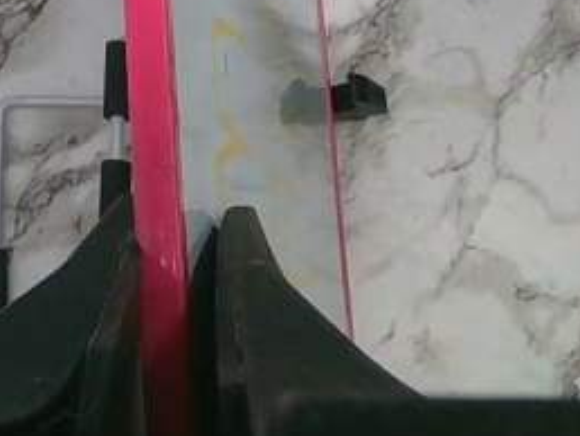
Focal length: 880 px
From the camera, how far is the spot at (569, 358)?
=> Roughly 446 millimeters
Find the difference in distance from the camera, the spot at (372, 327) versus the spot at (304, 340).
=> Roughly 323 millimeters
From the spot at (194, 115), how far is the spot at (252, 331)?
=> Roughly 47 millimeters
